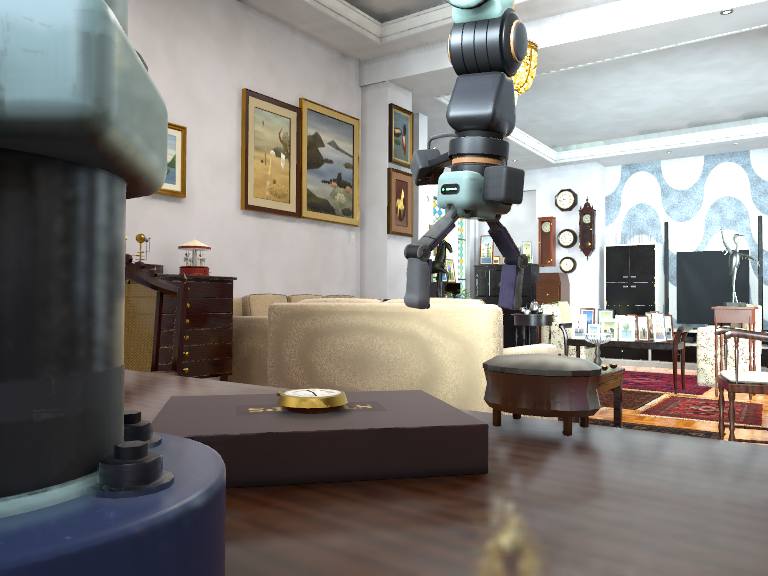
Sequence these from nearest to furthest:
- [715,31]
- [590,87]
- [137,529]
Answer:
[137,529]
[715,31]
[590,87]

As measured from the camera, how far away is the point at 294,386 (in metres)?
3.37

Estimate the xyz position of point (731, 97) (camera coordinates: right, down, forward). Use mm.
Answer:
(4007, -2197, 7286)

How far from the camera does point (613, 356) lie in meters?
9.05

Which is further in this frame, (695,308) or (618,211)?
(618,211)

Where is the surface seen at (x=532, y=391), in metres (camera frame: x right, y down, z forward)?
(0.117, 0.082, 0.498)

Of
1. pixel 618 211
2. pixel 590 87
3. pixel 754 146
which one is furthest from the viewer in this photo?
pixel 618 211

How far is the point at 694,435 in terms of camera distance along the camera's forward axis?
4273 millimetres

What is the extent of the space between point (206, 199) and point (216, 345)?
3.812 feet

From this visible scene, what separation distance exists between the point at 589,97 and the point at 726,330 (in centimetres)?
425.7

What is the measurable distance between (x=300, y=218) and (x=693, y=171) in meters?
6.32

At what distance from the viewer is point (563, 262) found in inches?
375.69

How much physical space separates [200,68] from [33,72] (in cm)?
486.4

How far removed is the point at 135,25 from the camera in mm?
4171

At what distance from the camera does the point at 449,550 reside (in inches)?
10.39

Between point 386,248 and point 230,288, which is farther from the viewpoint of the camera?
point 386,248

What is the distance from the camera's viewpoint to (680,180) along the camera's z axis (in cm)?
908.5

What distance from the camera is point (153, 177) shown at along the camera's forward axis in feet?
0.75

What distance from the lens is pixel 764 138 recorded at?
26.184ft

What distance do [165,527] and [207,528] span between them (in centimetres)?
2.4

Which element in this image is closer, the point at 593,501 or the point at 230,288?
the point at 593,501

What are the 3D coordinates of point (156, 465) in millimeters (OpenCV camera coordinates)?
(-71, 55, 197)

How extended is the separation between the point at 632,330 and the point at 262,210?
13.015 ft
